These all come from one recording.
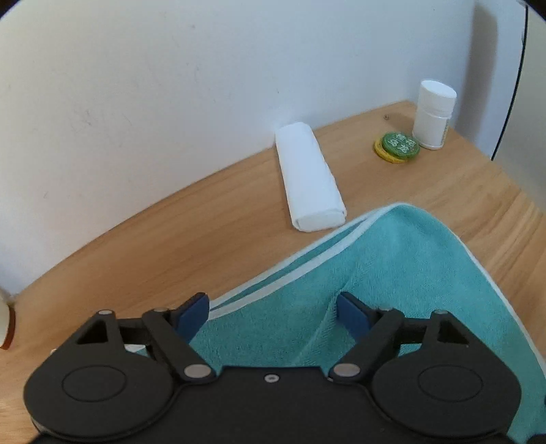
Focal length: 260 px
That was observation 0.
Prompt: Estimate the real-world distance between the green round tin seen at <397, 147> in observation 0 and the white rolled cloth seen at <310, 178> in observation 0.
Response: 108 millimeters

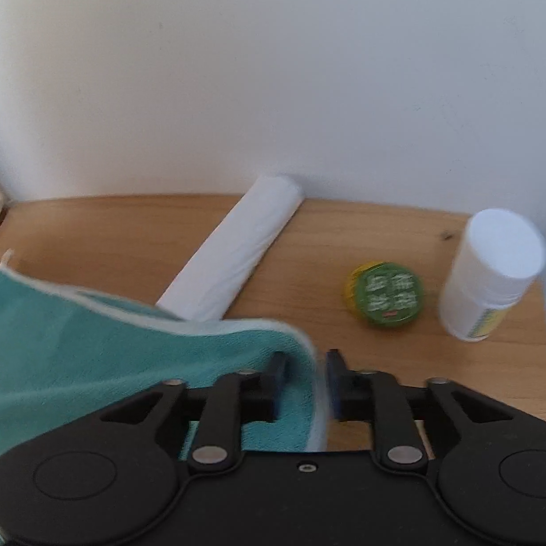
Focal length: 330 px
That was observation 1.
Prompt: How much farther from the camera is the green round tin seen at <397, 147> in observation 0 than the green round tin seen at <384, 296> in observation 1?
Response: 53 millimeters

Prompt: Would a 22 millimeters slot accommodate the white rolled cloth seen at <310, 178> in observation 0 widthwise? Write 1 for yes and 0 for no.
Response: 0

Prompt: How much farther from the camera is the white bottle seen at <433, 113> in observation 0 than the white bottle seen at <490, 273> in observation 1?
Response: 90 millimeters

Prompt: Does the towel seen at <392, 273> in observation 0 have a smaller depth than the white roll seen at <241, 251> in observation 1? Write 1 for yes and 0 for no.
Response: 1

